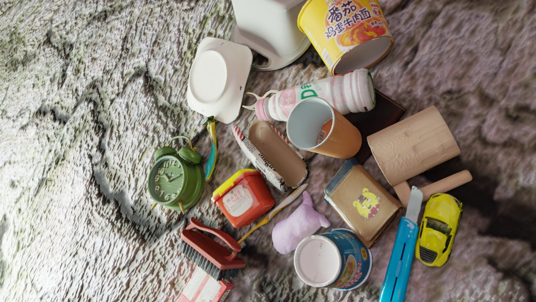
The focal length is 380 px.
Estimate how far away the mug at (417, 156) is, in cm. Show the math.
Edges: (407, 117), (442, 192)
Physical span ≈ 12.1 cm
Span in the image = √((442 − 407)² + (192 − 117)²) = 83 px
Distance = focal length × physical span ÷ span in the image = 380 × 12.1 ÷ 83 = 55.4 cm
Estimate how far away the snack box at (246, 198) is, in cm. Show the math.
Edges: (222, 213), (265, 182)
Physical span ≈ 9.4 cm
Span in the image = √((265 − 222)² + (213 − 182)²) = 53 px
Distance = focal length × physical span ÷ span in the image = 380 × 9.4 ÷ 53 = 67.4 cm
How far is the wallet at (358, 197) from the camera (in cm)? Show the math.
Edges: (333, 176), (387, 230)
Physical span ≈ 11.7 cm
Span in the image = √((387 − 333)² + (230 − 176)²) = 76 px
Distance = focal length × physical span ÷ span in the image = 380 × 11.7 ÷ 76 = 58.5 cm
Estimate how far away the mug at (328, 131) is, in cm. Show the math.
Edges: (286, 134), (361, 134)
Physical span ≈ 11.4 cm
Span in the image = 361 − 286 = 75 px
Distance = focal length × physical span ÷ span in the image = 380 × 11.4 ÷ 75 = 57.8 cm
